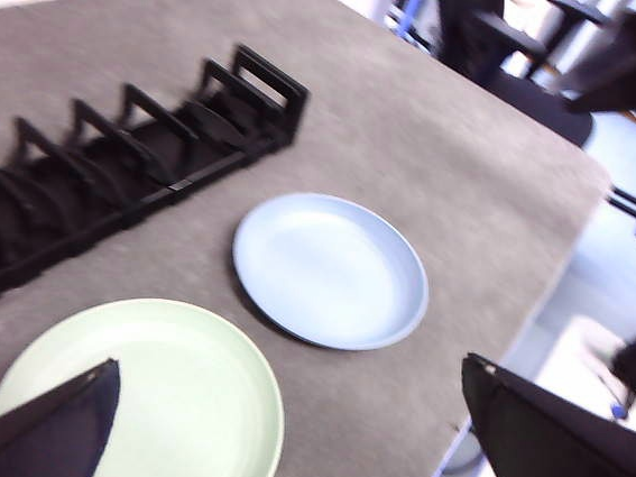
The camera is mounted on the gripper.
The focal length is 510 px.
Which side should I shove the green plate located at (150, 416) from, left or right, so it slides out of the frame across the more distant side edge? left
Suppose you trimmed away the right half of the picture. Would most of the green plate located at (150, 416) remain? yes
